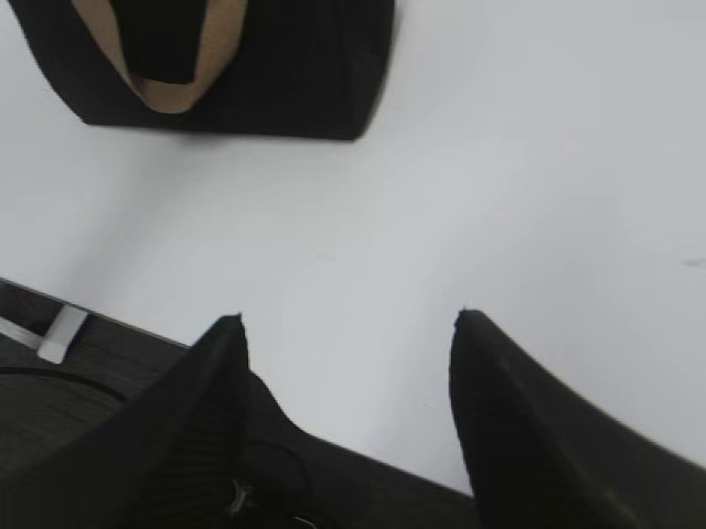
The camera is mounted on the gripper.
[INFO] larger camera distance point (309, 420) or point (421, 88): point (421, 88)
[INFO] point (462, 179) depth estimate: 14.7 inches
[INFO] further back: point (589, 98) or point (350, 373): point (589, 98)
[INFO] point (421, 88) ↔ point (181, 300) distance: 9.2 inches
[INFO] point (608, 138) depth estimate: 14.6 inches
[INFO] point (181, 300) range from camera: 14.4 inches
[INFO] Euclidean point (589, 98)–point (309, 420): 11.4 inches
